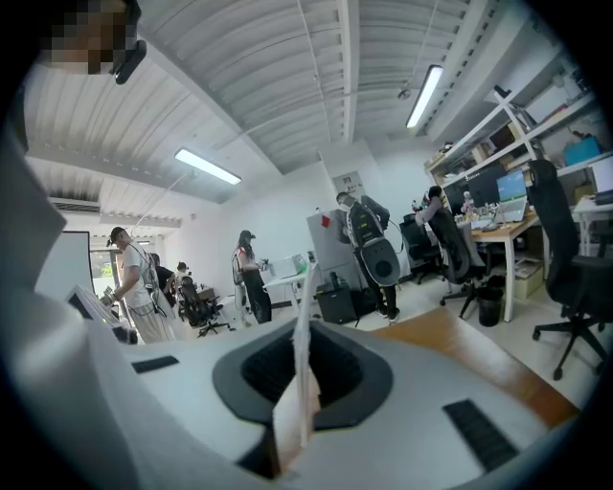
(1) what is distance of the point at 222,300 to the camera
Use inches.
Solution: The point at 222,300 sits about 103.9 inches away.
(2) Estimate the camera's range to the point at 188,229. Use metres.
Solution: Close to 3.432 metres.
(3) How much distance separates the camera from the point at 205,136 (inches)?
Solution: I'd estimate 57.6 inches.
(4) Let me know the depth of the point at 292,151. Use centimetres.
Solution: About 249.6 centimetres.
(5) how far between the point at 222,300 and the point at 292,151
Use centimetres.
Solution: That's roughly 332.1 centimetres.
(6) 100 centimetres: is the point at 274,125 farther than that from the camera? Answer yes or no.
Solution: yes
